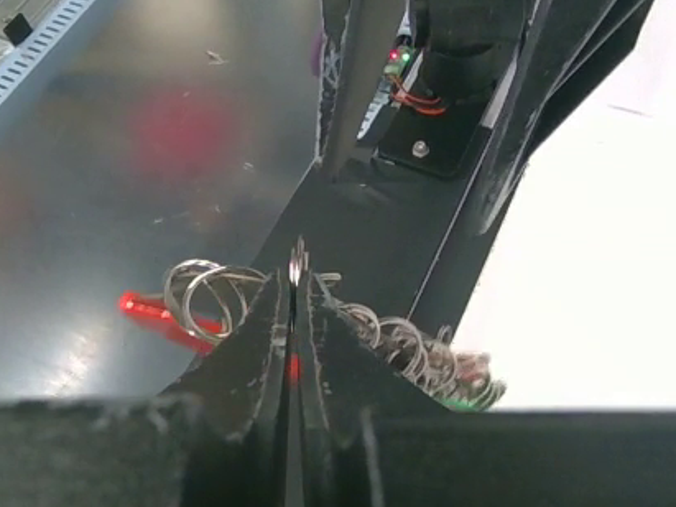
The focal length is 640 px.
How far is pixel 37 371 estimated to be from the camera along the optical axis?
48.3cm

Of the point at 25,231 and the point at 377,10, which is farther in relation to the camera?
the point at 25,231

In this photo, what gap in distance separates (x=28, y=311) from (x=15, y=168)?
0.155m

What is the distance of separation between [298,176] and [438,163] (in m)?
0.118

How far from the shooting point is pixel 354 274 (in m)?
0.497

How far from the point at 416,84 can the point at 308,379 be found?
0.511 metres

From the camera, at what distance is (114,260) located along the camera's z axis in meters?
0.523

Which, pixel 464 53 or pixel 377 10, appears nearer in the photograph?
pixel 377 10

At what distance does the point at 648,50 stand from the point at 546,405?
13.64 inches

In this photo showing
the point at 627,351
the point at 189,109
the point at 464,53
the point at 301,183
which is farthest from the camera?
the point at 189,109

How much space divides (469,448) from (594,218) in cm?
51.1

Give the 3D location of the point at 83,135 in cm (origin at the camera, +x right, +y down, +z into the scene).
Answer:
(-24.3, -11.2, 59.3)

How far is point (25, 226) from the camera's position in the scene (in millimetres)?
548

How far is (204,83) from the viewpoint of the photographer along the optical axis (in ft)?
1.997

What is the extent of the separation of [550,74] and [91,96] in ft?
1.835

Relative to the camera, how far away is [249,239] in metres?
0.520

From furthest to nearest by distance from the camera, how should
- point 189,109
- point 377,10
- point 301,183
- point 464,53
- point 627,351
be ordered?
1. point 189,109
2. point 301,183
3. point 464,53
4. point 627,351
5. point 377,10

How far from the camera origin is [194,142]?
0.575 metres

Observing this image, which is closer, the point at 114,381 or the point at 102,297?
the point at 114,381

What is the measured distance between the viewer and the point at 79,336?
49.3 cm

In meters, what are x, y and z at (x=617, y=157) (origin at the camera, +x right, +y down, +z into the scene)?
(0.227, -0.079, 0.531)

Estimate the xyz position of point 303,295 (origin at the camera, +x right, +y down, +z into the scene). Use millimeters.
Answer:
(-7, 9, 137)

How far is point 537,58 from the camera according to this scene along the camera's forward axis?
0.153 m
